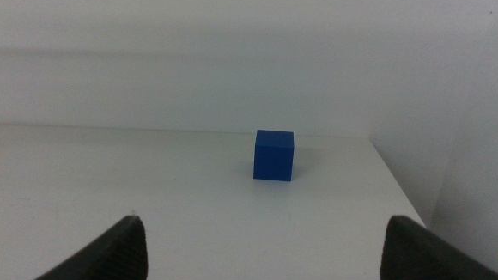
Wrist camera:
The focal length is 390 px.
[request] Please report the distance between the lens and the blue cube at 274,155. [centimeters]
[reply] 49.9cm
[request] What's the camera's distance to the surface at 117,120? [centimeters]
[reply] 64.6cm
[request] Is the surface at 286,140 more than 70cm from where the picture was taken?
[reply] Nope
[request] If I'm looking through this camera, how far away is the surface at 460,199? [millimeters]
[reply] 640mm
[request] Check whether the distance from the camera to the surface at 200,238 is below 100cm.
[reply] Yep
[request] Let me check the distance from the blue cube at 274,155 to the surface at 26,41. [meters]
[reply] 0.418m
